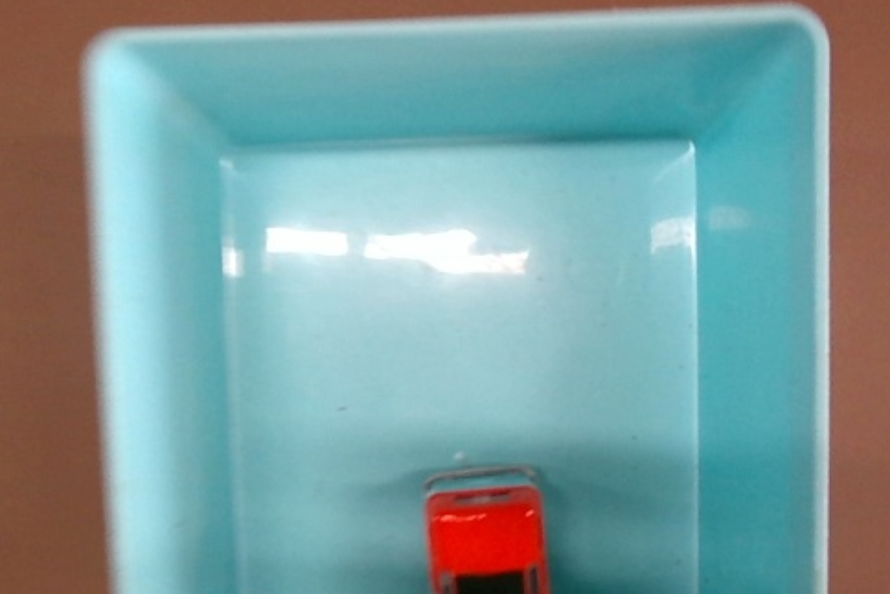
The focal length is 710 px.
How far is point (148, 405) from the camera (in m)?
0.26
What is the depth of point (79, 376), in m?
0.34
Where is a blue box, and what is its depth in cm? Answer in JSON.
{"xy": [401, 252], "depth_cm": 32.9}
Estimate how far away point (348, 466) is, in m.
0.34
